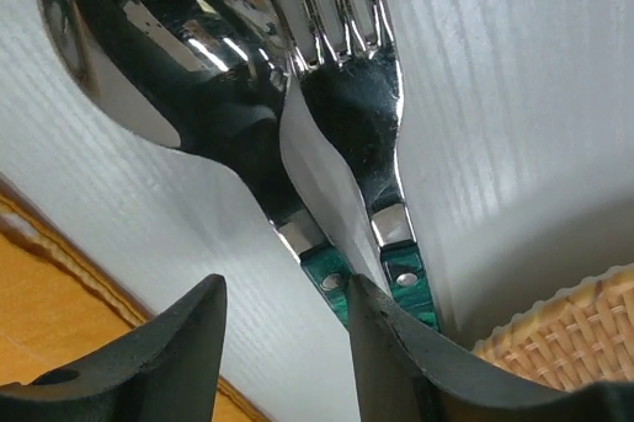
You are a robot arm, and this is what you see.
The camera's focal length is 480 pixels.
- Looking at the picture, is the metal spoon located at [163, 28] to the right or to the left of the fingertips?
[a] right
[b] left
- [b]
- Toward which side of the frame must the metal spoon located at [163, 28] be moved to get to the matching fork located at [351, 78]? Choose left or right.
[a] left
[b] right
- [b]
